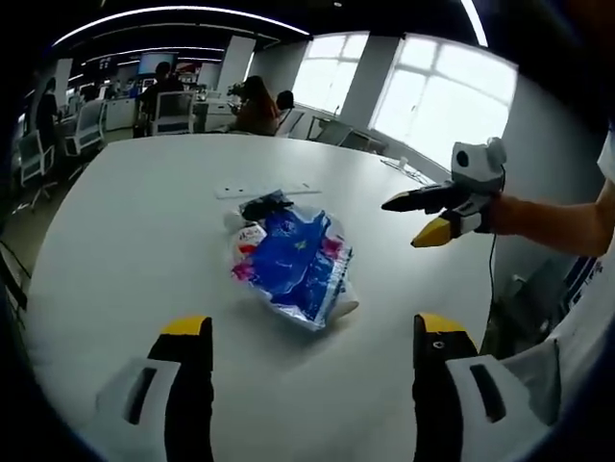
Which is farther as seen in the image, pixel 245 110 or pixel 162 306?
pixel 245 110

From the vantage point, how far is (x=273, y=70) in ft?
13.919

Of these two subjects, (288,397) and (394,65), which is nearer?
(288,397)

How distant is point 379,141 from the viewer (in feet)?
8.221

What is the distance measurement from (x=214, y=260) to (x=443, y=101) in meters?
2.822

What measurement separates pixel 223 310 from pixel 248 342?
1.97 inches

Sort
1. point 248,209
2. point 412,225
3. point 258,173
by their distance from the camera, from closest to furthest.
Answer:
point 248,209 < point 258,173 < point 412,225

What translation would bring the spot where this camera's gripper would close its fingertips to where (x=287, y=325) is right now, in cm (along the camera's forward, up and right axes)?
(10.3, -6.6, -2.8)

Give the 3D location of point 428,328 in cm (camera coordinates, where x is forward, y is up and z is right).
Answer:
(8.4, -5.1, 6.0)

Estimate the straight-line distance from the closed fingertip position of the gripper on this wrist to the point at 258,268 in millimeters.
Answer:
96

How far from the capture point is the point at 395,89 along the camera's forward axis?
7.199 feet

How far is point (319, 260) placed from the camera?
0.776 ft

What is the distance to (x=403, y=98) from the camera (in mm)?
2164

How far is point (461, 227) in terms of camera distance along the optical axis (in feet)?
0.618

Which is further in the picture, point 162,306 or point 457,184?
point 457,184

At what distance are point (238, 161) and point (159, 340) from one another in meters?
0.615

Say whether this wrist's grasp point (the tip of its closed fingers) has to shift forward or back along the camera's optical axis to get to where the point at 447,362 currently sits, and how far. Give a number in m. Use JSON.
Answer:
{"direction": "back", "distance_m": 0.069}

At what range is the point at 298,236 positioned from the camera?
0.776ft

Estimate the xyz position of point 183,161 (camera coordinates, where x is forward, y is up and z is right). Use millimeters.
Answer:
(493, 206, -390)

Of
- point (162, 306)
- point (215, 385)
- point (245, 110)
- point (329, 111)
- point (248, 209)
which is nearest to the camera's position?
point (215, 385)

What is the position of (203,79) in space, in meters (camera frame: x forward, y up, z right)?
(3.937, 4.283, -3.126)

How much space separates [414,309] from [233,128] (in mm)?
2062

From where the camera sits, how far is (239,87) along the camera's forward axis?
2683 mm

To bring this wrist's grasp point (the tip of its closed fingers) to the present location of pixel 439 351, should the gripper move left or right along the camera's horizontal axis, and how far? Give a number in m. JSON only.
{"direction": "right", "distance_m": 0.058}

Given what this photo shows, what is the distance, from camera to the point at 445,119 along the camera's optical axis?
5.945 feet

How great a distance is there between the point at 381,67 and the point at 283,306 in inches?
131.41

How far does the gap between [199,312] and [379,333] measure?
239mm
